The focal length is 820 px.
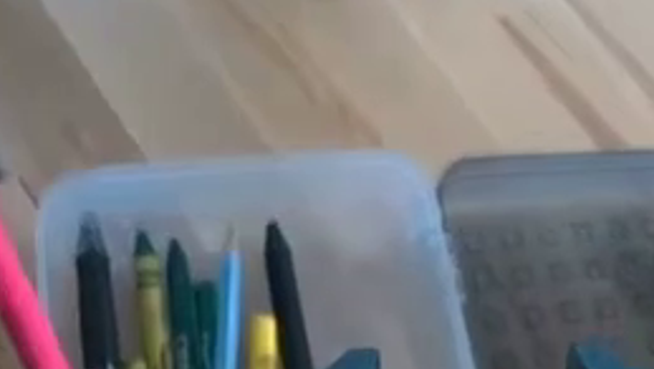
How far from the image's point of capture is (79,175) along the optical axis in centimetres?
30.2

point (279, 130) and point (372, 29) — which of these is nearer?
point (279, 130)

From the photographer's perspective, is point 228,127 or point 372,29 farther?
point 372,29

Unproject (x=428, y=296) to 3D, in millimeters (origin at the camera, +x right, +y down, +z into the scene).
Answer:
(39, 43, 313)

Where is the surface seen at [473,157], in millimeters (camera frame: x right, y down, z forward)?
(64, -11, 352)

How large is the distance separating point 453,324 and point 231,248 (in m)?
0.089

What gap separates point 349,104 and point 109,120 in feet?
0.321

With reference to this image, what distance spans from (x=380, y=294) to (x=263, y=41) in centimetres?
12.4

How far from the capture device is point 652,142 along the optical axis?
38.1 cm

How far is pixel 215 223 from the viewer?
1.028ft

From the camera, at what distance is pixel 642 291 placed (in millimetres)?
332

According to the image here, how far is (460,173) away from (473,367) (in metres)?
0.086

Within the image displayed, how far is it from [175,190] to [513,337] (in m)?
0.141

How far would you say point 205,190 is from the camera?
32.0 centimetres

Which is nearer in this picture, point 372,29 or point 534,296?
point 534,296

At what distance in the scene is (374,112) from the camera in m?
0.355

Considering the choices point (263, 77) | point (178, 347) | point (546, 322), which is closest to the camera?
point (178, 347)

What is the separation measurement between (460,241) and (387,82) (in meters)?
0.081

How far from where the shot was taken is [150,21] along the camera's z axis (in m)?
0.352

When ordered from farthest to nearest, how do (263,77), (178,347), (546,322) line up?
1. (263,77)
2. (546,322)
3. (178,347)

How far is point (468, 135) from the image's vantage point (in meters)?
0.360

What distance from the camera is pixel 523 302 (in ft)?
1.046

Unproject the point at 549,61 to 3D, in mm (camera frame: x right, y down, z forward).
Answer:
(107, -58, 390)
